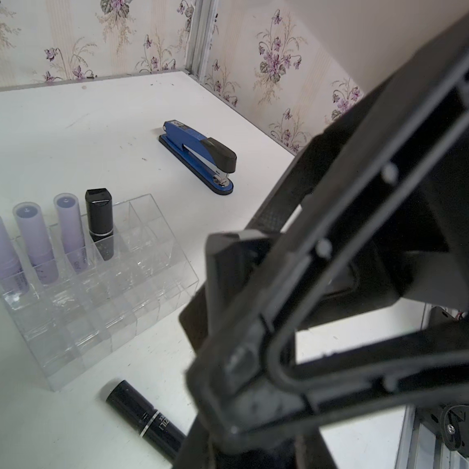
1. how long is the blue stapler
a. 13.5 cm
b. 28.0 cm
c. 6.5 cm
a
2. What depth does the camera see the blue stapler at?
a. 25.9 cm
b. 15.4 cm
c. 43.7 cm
c
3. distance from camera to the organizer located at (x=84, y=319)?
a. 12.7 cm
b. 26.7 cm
b
